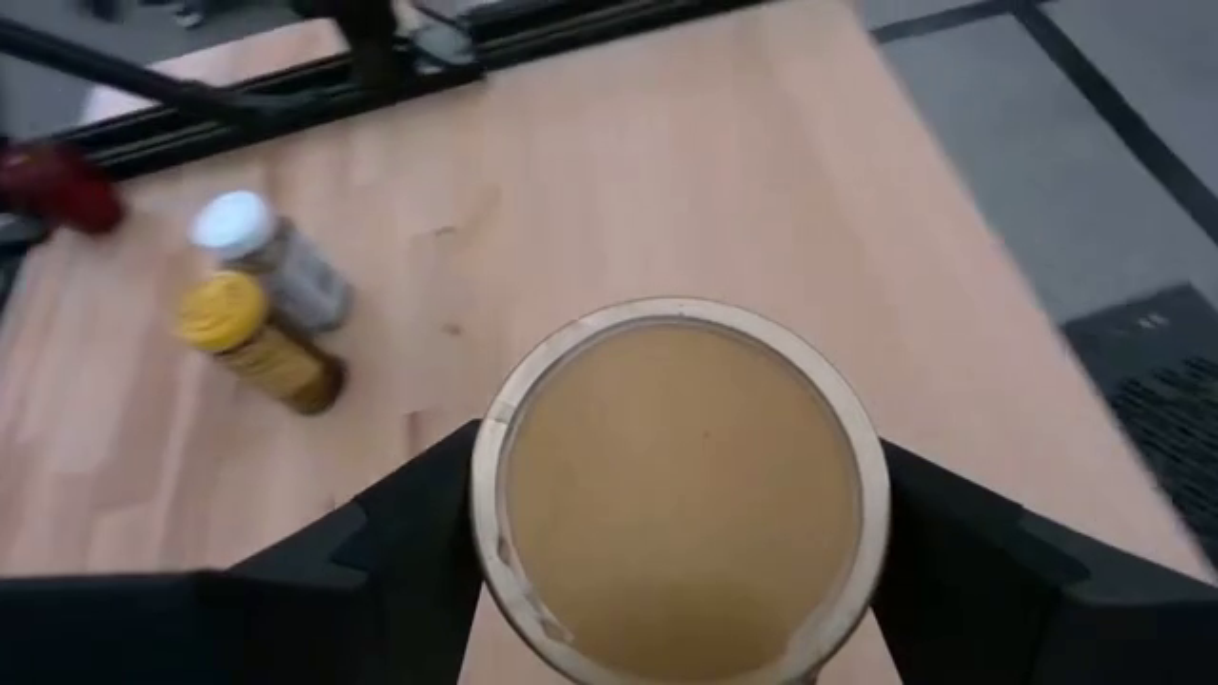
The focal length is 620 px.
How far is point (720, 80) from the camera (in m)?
0.31
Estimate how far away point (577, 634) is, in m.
0.08
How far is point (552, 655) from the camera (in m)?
0.08
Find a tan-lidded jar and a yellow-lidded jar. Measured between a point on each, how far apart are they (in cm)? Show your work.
Tan-lidded jar: at (678, 484), depth ~ 8.6 cm
Yellow-lidded jar: at (231, 324), depth ~ 34.0 cm
Offset across the image ~ 22.2 cm
Depth offset = 34.0 - 8.6 = 25.4 cm
Total distance = sqrt(offset across the image**2 + depth offset**2) = sqrt(22.2**2 + 25.4**2) = 33.7 cm
